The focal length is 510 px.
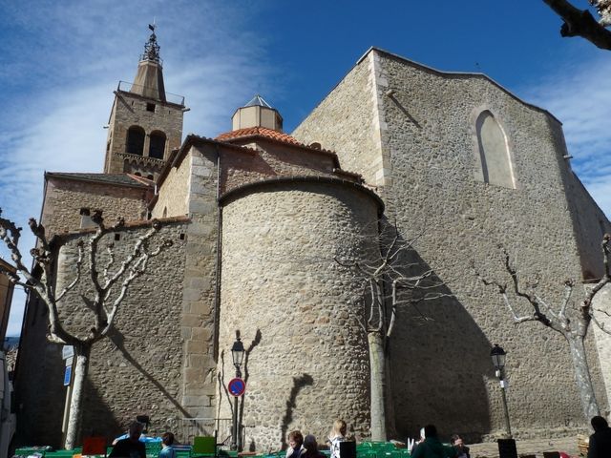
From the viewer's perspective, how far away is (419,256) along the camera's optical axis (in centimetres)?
1584

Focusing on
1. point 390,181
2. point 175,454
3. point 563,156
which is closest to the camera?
point 175,454

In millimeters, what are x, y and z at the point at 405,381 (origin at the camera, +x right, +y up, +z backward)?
(2640, -4029, -13578)

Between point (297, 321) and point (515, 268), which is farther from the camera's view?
point (515, 268)

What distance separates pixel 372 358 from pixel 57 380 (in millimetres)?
6965

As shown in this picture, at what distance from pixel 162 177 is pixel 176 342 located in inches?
299

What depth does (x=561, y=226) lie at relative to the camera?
798 inches

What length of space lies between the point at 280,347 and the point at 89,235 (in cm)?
561

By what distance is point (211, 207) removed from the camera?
46.1 ft

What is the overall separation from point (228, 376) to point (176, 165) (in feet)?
23.5

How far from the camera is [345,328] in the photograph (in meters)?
11.6

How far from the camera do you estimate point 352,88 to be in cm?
1909

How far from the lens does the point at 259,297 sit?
39.6 feet

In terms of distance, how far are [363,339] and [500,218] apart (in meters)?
9.35

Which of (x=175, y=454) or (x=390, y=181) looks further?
(x=390, y=181)

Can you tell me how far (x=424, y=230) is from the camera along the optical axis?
53.9ft

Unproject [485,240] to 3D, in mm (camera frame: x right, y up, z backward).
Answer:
(6197, -411, -17672)

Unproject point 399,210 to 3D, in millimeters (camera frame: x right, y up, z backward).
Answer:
(2955, 585, -16125)

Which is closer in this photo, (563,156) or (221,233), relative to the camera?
(221,233)

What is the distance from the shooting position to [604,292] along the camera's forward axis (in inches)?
746

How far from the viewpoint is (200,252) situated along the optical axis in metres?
13.4

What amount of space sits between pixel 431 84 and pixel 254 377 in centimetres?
1308

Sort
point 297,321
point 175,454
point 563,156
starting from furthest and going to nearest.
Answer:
1. point 563,156
2. point 297,321
3. point 175,454
